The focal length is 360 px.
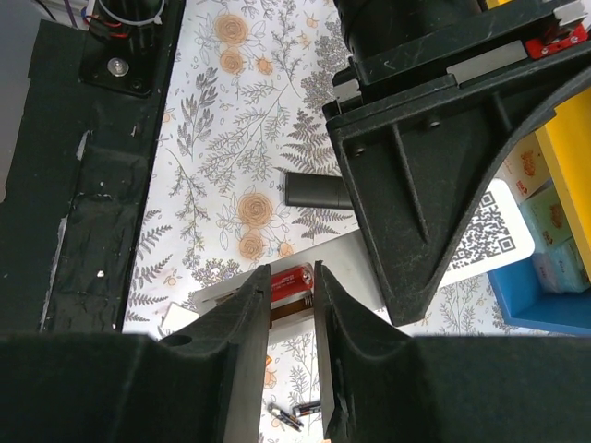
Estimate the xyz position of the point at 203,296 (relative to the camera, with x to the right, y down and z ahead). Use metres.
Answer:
(-0.043, 0.033, 0.169)

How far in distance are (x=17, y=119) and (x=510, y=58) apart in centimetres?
40.7

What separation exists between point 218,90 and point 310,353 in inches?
12.40

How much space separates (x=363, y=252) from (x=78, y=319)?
0.31m

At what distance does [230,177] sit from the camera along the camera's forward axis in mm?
402

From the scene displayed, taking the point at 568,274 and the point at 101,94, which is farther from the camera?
the point at 568,274

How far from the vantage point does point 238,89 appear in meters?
0.42

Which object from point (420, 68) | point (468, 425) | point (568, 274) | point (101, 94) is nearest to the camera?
point (468, 425)

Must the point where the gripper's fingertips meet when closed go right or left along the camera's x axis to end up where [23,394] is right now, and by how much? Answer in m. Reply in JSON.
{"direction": "left", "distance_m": 0.022}

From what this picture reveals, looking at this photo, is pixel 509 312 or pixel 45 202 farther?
pixel 509 312

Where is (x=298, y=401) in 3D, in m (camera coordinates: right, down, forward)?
(0.003, 0.193, 0.397)

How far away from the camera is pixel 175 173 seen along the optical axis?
384 mm

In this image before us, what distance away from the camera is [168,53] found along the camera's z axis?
396 millimetres

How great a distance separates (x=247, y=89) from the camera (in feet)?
1.38

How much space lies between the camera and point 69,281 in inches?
13.52

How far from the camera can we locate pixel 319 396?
1.328 feet

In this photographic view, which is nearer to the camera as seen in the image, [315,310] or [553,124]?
[315,310]

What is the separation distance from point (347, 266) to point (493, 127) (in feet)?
0.26

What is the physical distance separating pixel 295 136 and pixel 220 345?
0.39 metres

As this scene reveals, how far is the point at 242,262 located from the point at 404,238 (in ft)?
0.90

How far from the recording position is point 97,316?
1.141ft

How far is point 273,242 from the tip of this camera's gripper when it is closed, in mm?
261

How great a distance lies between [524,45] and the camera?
0.438 feet

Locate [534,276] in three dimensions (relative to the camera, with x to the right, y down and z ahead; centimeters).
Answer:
(33.9, 7.2, 51.1)

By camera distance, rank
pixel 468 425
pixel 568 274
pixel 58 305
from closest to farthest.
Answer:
pixel 468 425, pixel 58 305, pixel 568 274

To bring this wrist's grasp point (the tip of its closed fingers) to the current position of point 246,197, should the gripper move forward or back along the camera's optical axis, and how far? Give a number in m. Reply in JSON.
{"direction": "forward", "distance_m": 0.256}

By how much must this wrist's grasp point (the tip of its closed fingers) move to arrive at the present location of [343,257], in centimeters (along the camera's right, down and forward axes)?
(2.2, -0.5, 0.7)
